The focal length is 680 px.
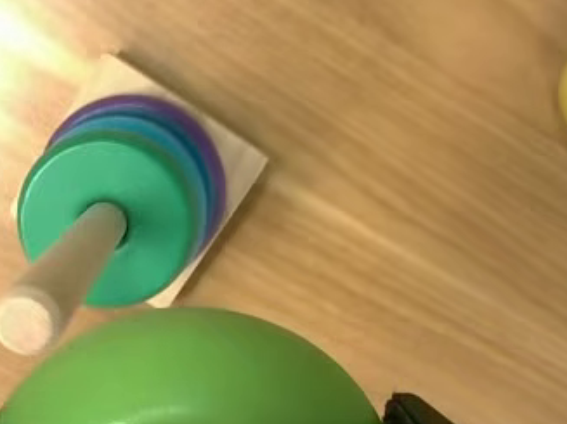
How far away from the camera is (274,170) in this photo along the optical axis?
1.016 ft

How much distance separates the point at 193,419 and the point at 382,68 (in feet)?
0.839

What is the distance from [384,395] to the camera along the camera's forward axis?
1.109 ft

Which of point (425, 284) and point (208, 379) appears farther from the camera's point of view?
point (425, 284)

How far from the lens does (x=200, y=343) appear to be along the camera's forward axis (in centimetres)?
7.7

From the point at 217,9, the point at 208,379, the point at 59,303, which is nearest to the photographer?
the point at 208,379

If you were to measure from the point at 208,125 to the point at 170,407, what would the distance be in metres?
0.223

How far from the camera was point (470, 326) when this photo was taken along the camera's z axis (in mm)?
334

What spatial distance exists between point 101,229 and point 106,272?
0.036 meters

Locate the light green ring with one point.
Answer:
(182,390)

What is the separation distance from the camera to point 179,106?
28.0 cm

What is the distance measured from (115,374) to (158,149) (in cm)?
15.3

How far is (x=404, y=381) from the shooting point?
33.7 centimetres

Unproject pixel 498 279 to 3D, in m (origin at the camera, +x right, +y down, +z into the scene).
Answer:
(0.098, 0.031, 0.330)

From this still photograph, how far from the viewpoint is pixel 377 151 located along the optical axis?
0.312 metres

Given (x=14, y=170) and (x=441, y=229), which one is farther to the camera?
(x=441, y=229)

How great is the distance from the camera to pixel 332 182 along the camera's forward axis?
313 mm

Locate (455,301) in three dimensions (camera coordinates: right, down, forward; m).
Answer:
(0.079, 0.042, 0.331)
